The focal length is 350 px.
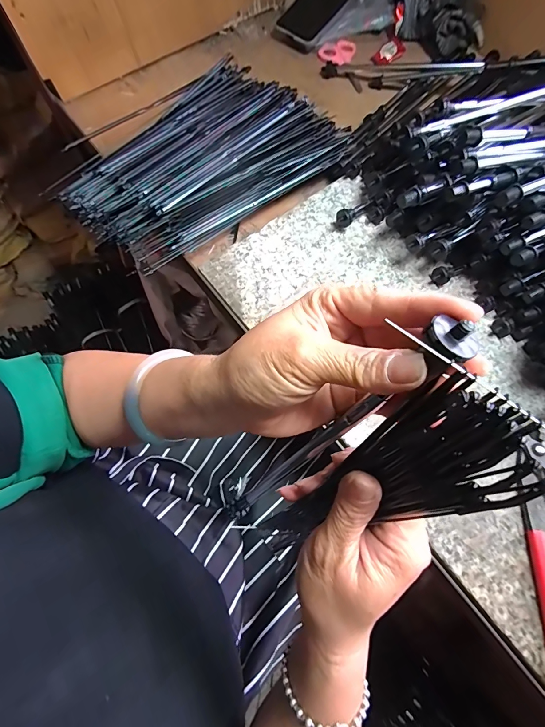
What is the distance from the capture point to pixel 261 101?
44.2 cm

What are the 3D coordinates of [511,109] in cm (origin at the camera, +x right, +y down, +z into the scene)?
(26.2, -27.8, 38.3)

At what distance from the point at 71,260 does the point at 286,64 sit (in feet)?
3.261

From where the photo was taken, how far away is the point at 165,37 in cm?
55.2

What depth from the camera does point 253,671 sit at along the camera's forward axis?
0.357m

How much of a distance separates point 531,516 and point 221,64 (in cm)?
62.8

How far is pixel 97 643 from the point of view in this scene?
0.202 metres

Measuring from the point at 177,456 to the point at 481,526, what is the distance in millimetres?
336

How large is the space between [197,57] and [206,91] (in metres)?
0.174

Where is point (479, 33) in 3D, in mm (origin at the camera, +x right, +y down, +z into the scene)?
(305, -486, 516)

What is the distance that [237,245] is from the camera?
40.7cm

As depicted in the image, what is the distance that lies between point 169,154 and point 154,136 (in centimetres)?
3.7

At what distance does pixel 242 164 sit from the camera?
422 millimetres

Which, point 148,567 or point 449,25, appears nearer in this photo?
point 148,567

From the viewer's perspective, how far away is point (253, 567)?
41.3 cm

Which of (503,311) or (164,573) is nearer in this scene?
(164,573)

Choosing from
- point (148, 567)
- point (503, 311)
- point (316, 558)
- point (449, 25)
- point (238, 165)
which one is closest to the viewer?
point (316, 558)

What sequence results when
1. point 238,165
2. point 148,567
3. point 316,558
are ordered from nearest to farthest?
point 316,558 < point 148,567 < point 238,165

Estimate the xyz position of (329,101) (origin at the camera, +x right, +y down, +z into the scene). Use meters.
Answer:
(0.085, -0.393, 0.526)

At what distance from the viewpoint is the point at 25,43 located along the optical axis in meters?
0.444

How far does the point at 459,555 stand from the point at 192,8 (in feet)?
2.625

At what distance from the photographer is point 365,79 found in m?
0.529
